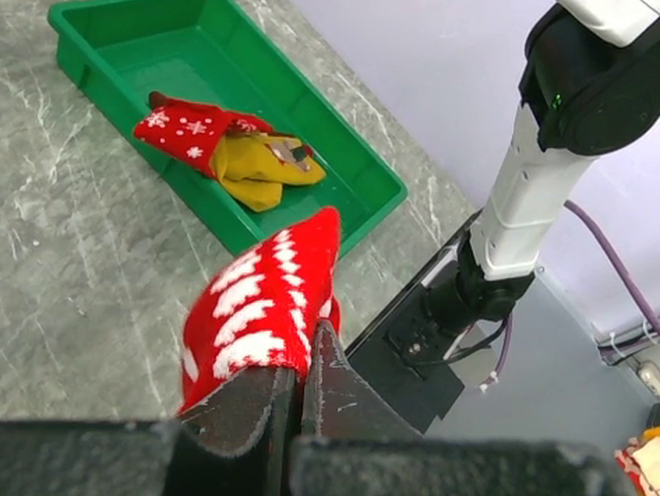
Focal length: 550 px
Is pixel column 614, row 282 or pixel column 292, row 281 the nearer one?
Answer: pixel column 292, row 281
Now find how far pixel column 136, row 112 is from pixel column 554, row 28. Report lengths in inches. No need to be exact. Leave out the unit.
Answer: 15
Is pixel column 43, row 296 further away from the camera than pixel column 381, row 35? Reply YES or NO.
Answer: NO
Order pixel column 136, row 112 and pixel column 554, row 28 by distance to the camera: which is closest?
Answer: pixel column 554, row 28
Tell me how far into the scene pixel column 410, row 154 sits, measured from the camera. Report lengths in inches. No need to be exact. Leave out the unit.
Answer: 34
